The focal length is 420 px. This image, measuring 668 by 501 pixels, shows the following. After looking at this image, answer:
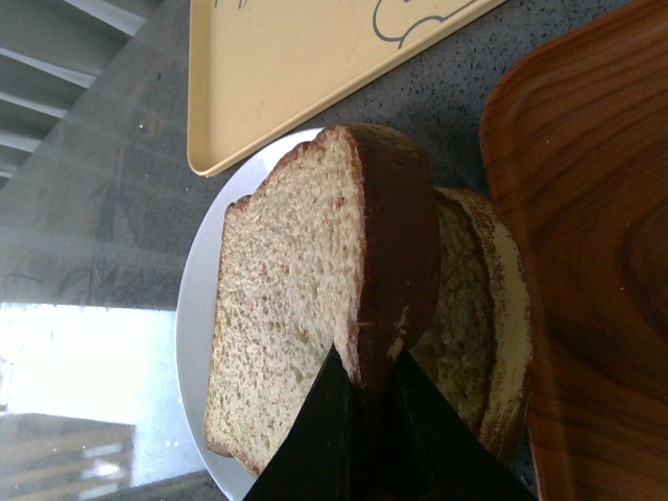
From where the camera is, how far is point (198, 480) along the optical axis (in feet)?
0.919

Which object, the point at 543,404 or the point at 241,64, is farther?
the point at 241,64

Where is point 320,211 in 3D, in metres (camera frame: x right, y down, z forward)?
(-0.004, -0.012, 0.114)

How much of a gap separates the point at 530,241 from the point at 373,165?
0.097 m

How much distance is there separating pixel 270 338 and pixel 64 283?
50.8cm

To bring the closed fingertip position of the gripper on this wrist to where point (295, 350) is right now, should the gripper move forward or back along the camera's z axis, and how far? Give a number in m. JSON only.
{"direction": "forward", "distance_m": 0.022}

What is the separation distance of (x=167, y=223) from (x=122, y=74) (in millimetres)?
270

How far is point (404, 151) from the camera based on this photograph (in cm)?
10.3

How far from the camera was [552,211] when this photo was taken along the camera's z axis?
15.8 centimetres

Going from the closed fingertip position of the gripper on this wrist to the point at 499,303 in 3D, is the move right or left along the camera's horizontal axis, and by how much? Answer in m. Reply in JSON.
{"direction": "right", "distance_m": 0.037}

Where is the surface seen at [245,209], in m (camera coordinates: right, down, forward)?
(-0.039, -0.020, 0.183)

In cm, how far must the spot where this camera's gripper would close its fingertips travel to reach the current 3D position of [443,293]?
3.1

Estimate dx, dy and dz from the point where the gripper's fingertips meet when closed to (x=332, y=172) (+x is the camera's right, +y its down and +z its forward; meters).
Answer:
(-0.008, -0.044, 0.007)

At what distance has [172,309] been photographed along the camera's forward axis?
0.343 metres

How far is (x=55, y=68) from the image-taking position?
1.836 feet

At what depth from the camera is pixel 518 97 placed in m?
0.173

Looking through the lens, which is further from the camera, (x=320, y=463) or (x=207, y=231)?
(x=207, y=231)

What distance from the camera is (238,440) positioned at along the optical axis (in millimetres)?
162

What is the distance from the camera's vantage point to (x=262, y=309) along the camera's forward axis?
0.151 meters

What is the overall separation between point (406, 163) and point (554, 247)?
88mm

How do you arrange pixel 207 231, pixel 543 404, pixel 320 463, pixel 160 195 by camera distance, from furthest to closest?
pixel 160 195
pixel 207 231
pixel 543 404
pixel 320 463

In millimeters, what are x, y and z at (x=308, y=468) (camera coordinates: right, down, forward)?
(-4, 31, 61)

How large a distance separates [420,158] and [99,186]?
50.8 centimetres

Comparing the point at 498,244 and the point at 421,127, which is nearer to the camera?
the point at 498,244

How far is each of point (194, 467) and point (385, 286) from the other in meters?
0.268

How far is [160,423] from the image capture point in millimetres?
326

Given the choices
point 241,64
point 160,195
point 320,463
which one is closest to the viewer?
point 320,463
